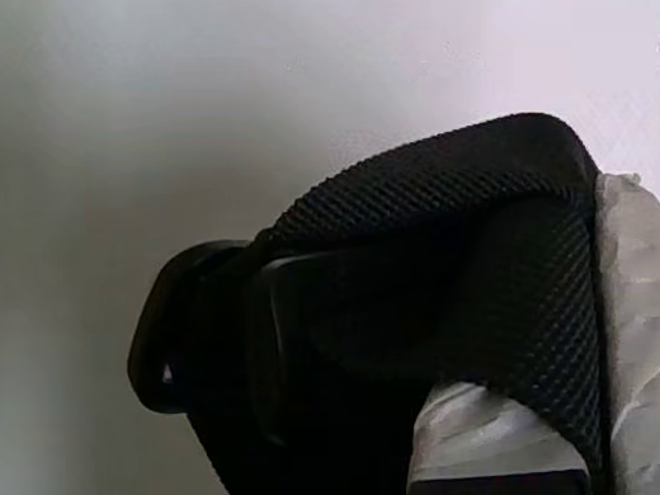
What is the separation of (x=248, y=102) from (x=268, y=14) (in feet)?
0.12

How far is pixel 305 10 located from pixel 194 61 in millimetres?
50

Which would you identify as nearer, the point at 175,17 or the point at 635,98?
the point at 175,17

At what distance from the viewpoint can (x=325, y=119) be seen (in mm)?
371

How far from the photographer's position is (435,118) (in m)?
0.38

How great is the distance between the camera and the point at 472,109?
1.259 feet

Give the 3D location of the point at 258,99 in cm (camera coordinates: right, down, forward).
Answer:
(-2.9, -6.3, 36.1)

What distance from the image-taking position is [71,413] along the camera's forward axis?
1.201ft

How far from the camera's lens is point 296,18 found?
1.148ft

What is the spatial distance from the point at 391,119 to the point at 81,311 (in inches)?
6.10

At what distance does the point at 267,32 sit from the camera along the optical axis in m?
0.35

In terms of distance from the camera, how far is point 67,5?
12.97 inches

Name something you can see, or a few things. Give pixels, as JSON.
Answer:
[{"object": "strap", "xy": [466, 185]}]

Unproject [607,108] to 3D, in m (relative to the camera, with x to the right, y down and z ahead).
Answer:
(0.140, -0.071, 0.400)

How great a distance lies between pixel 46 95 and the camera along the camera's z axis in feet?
1.13
